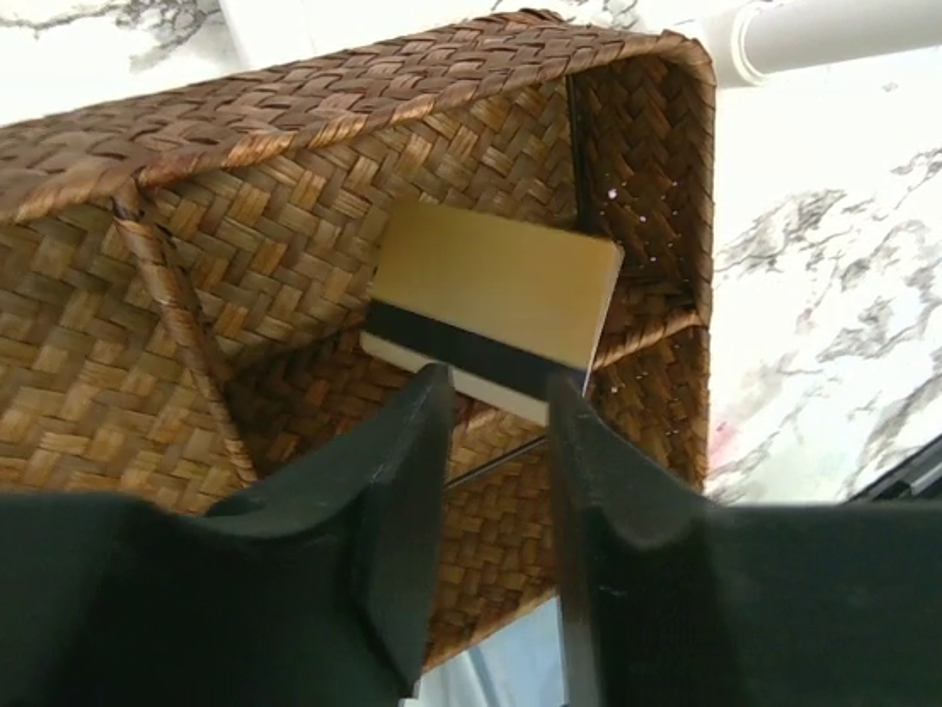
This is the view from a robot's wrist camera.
**Is it false that the brown wicker divided tray at (x=94, y=392) sits right of the photo's centre?**
yes

**To move the brown wicker divided tray at (x=94, y=392) off the picture by the shortest route, should it be slid left or right?**
left

